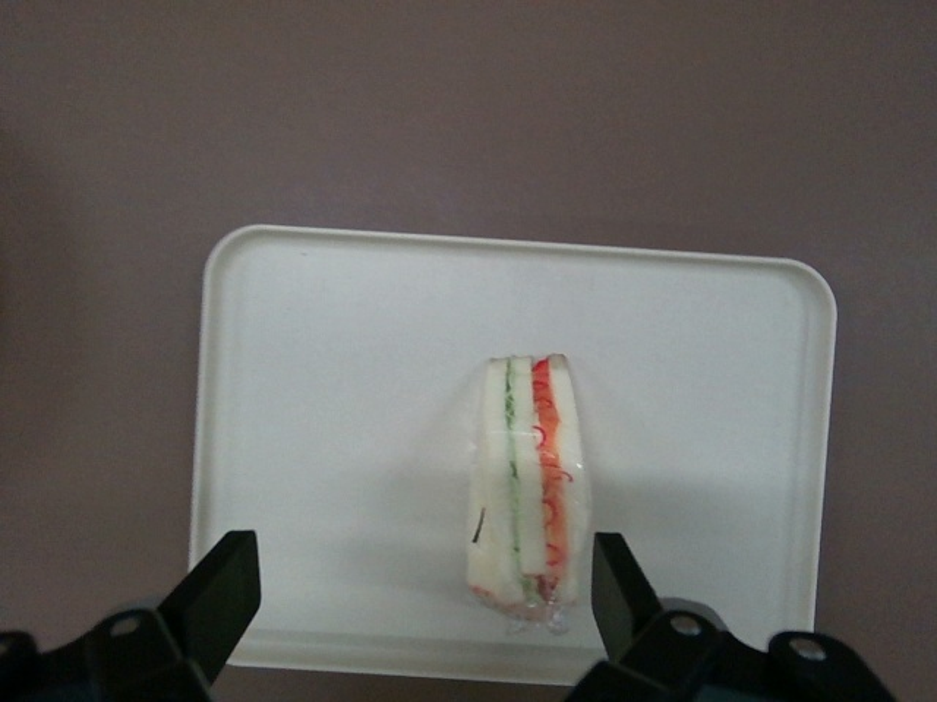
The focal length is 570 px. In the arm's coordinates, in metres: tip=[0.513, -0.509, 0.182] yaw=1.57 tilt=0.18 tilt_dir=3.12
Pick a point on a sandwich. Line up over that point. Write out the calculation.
Sandwich: at (527, 483)
Where the gripper would land: (450, 447)
Error right in the picture ≈ 0.043 m
Error up in the picture ≈ -0.013 m
Picture right, in the arm's axes = (cos(yaw), sin(yaw)) = (cos(1.57), sin(1.57)) = (0.001, 1.000)
Picture up, in the arm's axes = (-sin(yaw), cos(yaw)) = (-1.000, 0.001)
Move = error right · picture right + error up · picture up = 0.043 · (0.001, 1.000) + (-0.013) · (-1.000, 0.001) = (0.013, 0.043) m
Target = tip + move = (0.513, -0.509) + (0.013, 0.043) = (0.526, -0.466) m
Distance to move = √(0.013² + 0.043²) = 0.045 m
Lined up to begin with (within 0.02 m)? 0.045 ≥ 0.02, so no
